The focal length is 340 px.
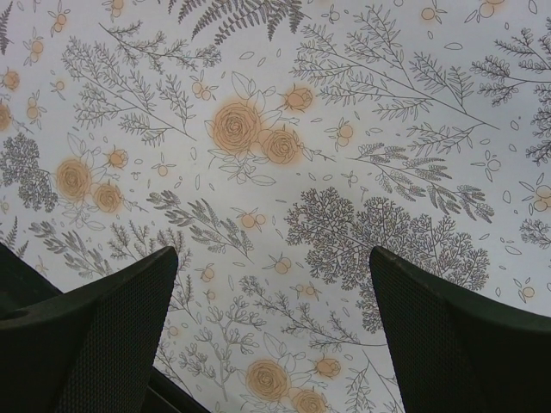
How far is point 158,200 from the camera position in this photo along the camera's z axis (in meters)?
0.30

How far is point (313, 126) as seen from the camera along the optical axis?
263mm

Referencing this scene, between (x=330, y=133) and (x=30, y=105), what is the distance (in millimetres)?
290

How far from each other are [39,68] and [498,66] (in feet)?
1.27

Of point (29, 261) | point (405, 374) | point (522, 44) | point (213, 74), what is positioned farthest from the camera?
point (29, 261)

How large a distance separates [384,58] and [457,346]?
22.4cm

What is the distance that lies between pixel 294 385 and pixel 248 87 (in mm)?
254

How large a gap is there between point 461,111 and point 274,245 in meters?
0.17

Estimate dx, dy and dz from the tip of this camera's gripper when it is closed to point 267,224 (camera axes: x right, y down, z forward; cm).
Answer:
(-0.6, -0.7, 13.2)

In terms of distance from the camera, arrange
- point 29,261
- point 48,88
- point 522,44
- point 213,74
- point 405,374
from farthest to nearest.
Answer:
point 29,261
point 48,88
point 213,74
point 522,44
point 405,374

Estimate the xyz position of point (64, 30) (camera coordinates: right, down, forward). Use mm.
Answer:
(-194, -165, 306)

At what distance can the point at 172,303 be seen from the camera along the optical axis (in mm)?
311

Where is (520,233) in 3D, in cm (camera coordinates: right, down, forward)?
(17.3, 1.7, 23.7)

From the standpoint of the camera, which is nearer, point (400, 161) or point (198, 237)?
point (400, 161)

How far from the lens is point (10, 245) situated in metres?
0.35

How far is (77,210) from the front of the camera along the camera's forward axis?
12.77 inches

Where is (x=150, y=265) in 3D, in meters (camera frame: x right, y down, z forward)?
(-0.044, 0.019, 0.118)

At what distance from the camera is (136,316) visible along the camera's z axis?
0.11 meters

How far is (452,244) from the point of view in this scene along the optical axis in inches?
9.79

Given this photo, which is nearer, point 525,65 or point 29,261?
point 525,65

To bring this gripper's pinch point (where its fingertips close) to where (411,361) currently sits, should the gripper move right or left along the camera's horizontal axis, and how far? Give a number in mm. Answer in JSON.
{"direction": "right", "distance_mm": 43}

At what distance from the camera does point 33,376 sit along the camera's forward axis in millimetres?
62

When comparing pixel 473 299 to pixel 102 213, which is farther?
pixel 102 213

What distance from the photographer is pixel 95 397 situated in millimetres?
83

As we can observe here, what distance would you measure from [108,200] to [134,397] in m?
0.25

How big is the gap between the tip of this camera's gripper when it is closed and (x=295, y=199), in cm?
12.8

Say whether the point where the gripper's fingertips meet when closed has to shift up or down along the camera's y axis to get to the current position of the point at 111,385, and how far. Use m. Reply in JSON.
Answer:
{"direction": "down", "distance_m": 0.029}
